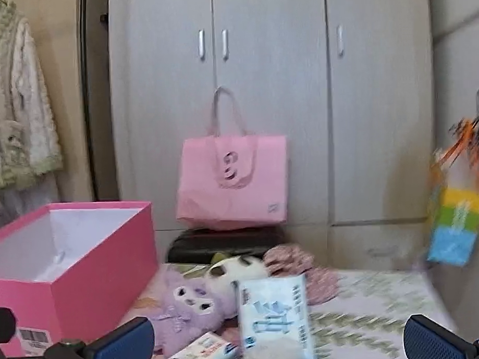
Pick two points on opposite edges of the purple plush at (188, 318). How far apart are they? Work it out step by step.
Real span ≈ 6.6 cm
Edge pixels: (161, 310), (218, 328)
Apparent span = √((218 − 161)² + (328 − 310)²) = 60 px
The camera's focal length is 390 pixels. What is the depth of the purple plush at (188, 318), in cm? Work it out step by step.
Depth = focal length × real span ÷ apparent span = 390 × 6.6 ÷ 60 = 42.9 cm
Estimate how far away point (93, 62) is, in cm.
126.5
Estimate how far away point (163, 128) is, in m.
1.171
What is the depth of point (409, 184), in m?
1.248
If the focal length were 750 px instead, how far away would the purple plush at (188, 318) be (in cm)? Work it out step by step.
Depth = focal length × real span ÷ apparent span = 750 × 6.6 ÷ 60 = 82.5 cm
